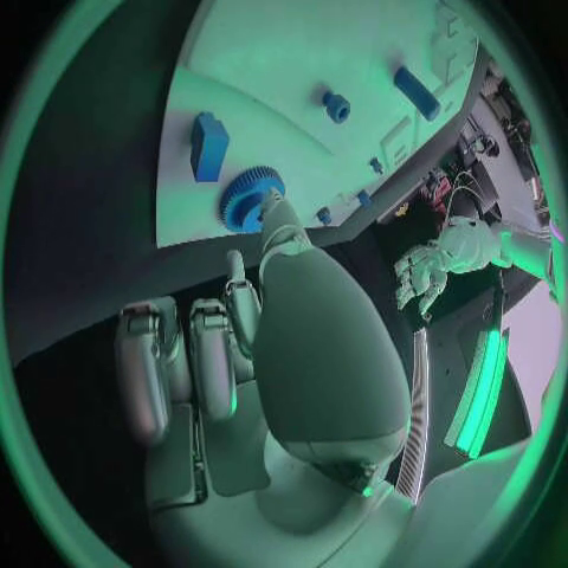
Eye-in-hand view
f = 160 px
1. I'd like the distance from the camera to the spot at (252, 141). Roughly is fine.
9 cm
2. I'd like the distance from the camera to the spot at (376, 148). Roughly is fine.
16 cm
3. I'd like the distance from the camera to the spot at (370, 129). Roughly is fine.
12 cm
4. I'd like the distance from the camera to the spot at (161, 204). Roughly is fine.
9 cm
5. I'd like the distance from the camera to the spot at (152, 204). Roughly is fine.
9 cm
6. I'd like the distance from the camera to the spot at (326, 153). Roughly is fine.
14 cm
